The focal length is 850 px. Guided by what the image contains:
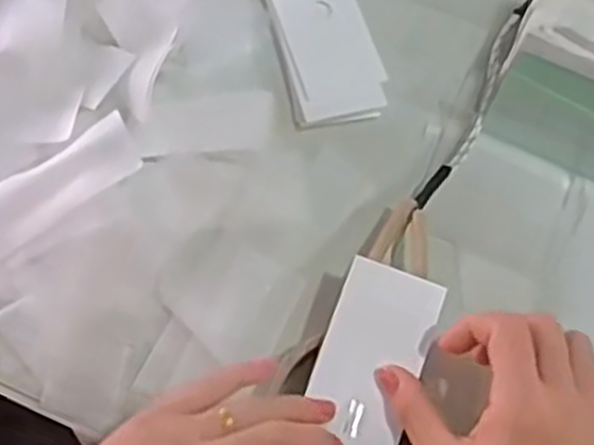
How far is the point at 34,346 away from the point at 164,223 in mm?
101

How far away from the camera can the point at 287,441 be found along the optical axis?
0.421m

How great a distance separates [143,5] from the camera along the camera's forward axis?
51.8 centimetres

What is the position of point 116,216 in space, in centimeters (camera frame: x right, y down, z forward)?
(-10.6, -0.5, 48.7)

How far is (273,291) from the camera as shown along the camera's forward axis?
0.503 meters

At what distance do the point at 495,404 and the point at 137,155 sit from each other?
9.29 inches

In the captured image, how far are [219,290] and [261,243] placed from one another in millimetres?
37

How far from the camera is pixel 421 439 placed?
17.04 inches

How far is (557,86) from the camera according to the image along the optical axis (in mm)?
529

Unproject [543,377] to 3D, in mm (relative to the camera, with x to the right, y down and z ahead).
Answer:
(113, 71, 414)

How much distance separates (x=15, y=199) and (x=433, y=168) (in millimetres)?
255

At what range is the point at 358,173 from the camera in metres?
0.532

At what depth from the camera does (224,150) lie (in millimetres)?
513

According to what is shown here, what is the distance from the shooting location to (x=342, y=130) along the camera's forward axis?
0.540m

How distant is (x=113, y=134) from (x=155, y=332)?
118mm

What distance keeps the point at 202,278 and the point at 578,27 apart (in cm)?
26.5

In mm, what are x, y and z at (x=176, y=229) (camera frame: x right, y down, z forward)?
(-72, 3, 497)

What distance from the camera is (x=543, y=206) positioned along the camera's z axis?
21.10 inches
